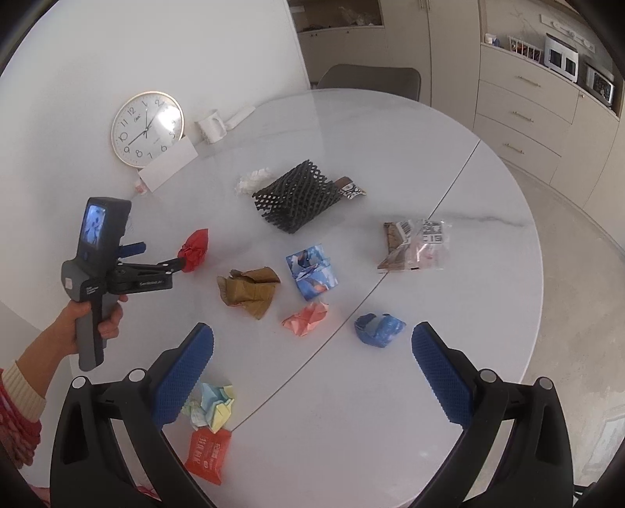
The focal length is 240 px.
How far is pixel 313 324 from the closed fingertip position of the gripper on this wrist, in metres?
0.153

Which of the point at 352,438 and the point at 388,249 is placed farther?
the point at 388,249

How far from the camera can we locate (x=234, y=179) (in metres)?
0.523

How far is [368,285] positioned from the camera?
1.022 ft

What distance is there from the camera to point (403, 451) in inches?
7.36

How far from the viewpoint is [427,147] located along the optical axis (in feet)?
1.501

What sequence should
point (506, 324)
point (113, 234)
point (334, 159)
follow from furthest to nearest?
point (334, 159), point (506, 324), point (113, 234)

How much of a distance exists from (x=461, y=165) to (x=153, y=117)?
0.858m

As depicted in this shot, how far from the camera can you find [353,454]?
19.8 centimetres

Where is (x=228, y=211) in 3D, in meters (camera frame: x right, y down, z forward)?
(-0.167, -0.094, 0.460)

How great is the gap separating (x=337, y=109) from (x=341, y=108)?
1.9 centimetres

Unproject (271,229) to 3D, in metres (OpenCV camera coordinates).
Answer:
(-0.068, -0.047, 0.404)

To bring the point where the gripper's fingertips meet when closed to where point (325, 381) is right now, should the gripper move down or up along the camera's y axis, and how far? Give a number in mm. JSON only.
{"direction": "down", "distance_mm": 107}

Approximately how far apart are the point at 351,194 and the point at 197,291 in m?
0.299

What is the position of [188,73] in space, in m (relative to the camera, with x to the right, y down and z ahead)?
(-0.417, -0.626, 0.560)

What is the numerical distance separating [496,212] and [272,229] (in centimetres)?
40.0

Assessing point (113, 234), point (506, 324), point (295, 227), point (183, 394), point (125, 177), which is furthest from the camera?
point (125, 177)

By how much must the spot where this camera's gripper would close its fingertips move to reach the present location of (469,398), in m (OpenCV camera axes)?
(0.052, 0.011, -0.072)

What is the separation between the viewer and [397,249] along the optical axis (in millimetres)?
293

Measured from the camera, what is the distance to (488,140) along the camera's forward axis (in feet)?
4.590

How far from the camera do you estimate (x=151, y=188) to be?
610mm

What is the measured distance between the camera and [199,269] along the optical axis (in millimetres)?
392

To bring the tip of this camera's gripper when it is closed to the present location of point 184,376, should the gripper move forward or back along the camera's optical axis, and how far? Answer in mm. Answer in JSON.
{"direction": "back", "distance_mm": 49}

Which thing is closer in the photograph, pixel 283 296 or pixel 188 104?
pixel 283 296

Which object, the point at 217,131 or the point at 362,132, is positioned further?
the point at 217,131

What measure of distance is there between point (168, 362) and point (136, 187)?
0.783 metres

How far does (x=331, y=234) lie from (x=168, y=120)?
65.7cm
